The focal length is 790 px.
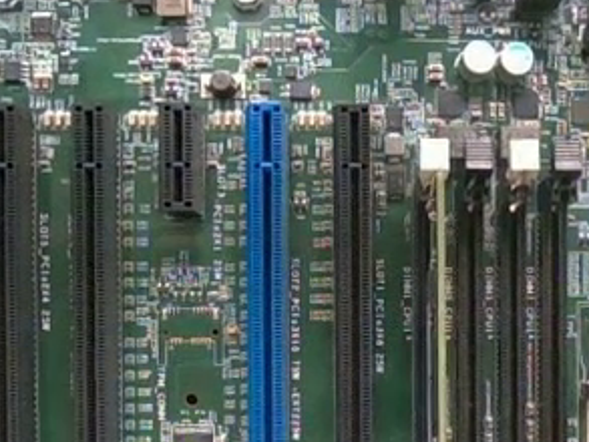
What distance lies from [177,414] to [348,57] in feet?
0.319

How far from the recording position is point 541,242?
189mm

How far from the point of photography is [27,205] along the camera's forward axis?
0.654 ft

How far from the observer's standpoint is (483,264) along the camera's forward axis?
0.191 meters

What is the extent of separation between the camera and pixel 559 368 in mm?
183

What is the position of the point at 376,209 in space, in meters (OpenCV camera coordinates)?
(0.020, -0.002, 0.195)

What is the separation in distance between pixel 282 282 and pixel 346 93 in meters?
0.050

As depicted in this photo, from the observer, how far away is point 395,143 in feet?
0.643

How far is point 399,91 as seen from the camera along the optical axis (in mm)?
199

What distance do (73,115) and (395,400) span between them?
0.101 m

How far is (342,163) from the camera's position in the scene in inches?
7.47

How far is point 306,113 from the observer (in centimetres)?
20.0

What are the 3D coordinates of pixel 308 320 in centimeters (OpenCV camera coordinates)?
(0.4, 2.5, 19.4)

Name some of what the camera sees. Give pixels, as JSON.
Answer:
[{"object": "ram", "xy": [445, 356]}]

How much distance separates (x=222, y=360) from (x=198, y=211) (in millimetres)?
36
